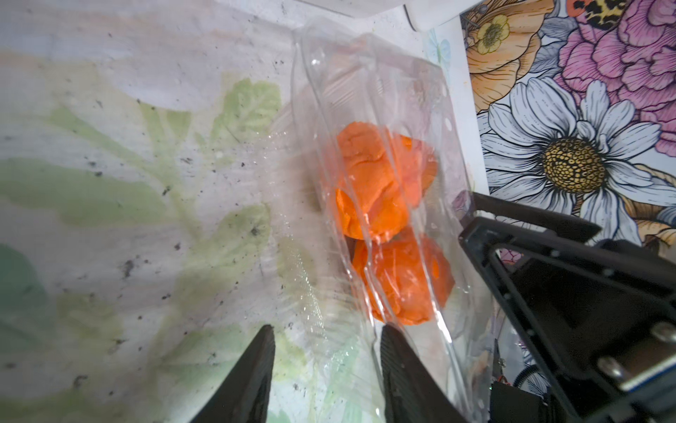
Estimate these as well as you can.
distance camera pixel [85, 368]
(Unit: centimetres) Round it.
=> 8cm.
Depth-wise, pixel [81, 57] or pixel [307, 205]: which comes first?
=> Pixel [81, 57].
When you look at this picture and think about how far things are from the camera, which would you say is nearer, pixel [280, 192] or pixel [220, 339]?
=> Pixel [220, 339].
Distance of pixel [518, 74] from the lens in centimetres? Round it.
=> 47cm.
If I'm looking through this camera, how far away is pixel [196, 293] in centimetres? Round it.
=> 10cm.
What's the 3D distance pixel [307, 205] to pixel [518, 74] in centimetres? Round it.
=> 56cm.
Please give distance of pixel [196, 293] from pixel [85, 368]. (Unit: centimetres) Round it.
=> 4cm.
